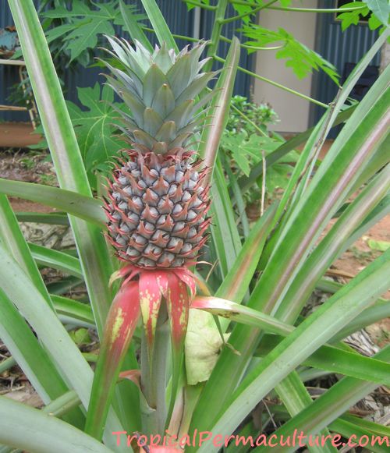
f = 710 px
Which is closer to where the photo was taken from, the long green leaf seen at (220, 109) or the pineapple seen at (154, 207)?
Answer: The pineapple
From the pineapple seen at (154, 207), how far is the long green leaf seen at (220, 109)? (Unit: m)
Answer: Approx. 0.34 metres
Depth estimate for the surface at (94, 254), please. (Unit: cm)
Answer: Approx. 86 centimetres
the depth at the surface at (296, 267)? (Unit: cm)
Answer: Approx. 90 centimetres
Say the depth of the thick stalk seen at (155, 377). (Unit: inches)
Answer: Approx. 31 inches
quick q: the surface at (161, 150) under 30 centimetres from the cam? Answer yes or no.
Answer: No
